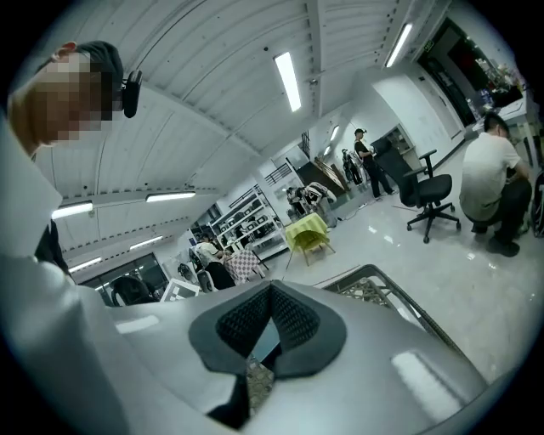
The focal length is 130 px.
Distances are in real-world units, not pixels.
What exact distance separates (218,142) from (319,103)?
2430 millimetres

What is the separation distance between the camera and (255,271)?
2.942 m

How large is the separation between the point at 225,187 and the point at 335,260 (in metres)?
3.645

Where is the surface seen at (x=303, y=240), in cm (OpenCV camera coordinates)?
(56.3, 41.1, 230.1)

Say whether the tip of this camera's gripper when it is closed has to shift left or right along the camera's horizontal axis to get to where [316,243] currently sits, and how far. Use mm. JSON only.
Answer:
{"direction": "right", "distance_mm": 753}

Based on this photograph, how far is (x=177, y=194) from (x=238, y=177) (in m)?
1.898

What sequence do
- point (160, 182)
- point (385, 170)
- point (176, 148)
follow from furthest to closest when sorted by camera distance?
point (160, 182), point (176, 148), point (385, 170)

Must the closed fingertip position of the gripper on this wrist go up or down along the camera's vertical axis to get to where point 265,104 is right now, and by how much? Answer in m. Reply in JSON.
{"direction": "up", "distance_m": 2.158}

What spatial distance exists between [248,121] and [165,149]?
1514 mm

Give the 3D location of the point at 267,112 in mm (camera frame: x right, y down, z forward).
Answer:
(-100, -2129, 2177)

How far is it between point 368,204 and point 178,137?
13.820ft

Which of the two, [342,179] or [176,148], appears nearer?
[176,148]

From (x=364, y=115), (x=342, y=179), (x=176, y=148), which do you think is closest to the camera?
(x=176, y=148)

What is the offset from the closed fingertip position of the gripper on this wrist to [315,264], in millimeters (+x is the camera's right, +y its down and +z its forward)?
(709, 708, 1846)

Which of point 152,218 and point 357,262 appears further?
point 152,218

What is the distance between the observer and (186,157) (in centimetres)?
207.6

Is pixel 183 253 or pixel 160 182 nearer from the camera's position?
pixel 160 182

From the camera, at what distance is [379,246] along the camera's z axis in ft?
4.326

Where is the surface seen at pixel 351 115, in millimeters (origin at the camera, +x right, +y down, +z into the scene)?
(2455, -3186, 2981)

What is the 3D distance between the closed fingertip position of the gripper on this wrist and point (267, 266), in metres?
3.331

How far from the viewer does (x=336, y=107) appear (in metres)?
2.751

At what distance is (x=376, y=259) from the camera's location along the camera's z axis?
117.6 centimetres

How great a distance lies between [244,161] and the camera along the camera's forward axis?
357.2cm

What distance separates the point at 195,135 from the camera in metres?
1.755

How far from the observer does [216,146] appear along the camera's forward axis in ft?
7.642

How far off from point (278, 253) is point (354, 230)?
2.181 metres

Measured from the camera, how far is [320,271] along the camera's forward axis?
170.8 centimetres
